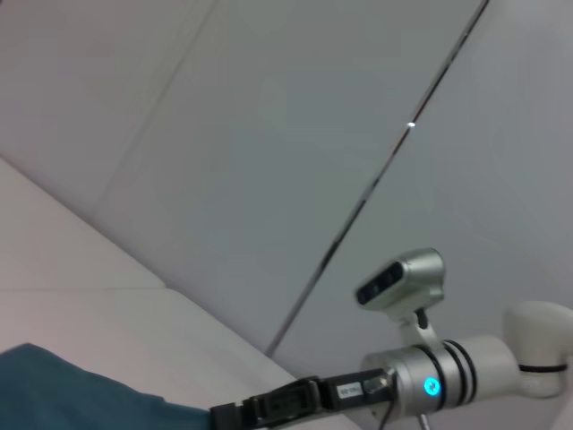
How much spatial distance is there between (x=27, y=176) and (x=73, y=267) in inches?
14.07

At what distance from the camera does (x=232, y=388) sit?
64.6cm

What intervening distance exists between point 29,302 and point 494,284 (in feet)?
1.96

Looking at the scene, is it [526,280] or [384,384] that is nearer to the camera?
[384,384]

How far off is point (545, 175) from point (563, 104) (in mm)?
101

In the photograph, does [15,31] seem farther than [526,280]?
Yes

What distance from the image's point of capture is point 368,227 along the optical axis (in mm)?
824

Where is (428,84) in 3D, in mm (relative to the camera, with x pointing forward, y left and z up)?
(816, -219, 200)

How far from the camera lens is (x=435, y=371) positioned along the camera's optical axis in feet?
1.42

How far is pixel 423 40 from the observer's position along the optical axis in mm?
822

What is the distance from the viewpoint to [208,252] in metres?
0.89

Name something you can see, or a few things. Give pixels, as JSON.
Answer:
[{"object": "shirt", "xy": [62, 394]}]

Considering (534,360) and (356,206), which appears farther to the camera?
(356,206)

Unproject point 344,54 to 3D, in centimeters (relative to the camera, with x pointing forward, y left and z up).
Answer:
(85.2, -9.9, 25.6)

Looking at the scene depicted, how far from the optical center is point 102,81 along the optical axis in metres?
0.96

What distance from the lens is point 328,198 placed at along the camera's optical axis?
0.84m

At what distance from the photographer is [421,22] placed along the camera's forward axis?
0.82m

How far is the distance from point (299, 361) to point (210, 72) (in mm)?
490
